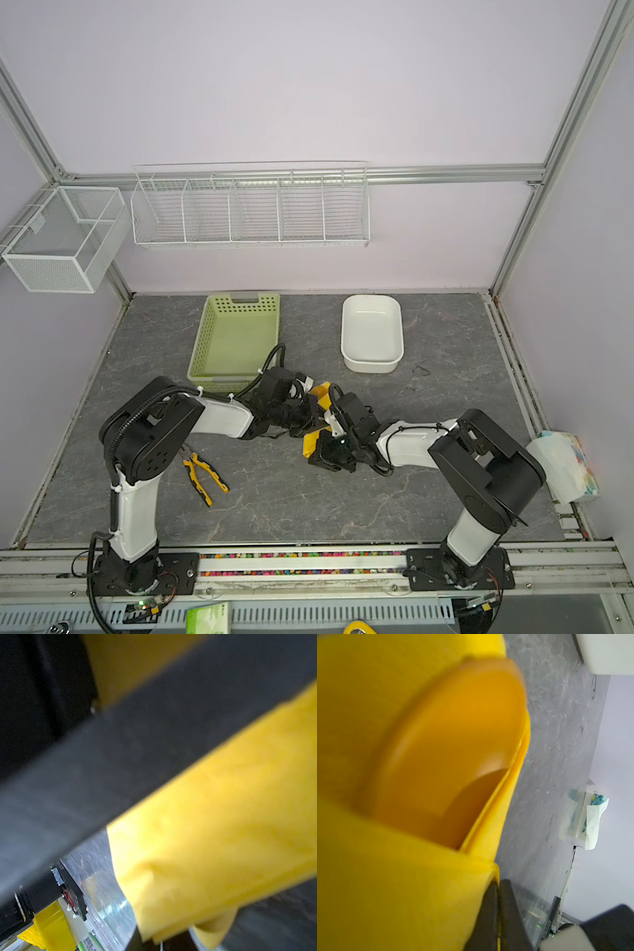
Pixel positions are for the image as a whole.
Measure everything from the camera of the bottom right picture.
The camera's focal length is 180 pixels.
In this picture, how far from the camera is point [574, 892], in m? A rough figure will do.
The depth is 0.62 m.
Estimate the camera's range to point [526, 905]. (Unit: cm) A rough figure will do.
That's 18 cm.
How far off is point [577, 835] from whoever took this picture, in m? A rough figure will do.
Point [577, 835] sits about 0.50 m away.
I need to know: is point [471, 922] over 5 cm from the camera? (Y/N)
Y
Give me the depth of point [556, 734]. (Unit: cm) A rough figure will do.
I'd estimate 14 cm.
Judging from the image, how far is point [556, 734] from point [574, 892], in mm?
I'd say 688 mm.
